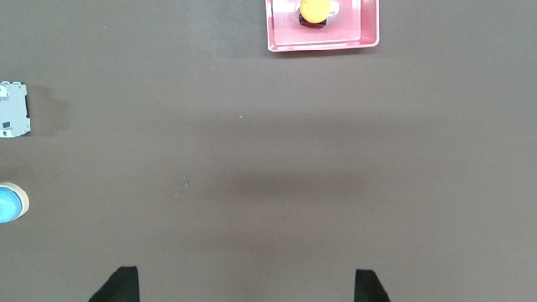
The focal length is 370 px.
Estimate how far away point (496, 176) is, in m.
0.59
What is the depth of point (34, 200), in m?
0.60
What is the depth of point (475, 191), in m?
0.59
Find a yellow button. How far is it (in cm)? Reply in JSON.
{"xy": [314, 6], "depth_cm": 45.2}
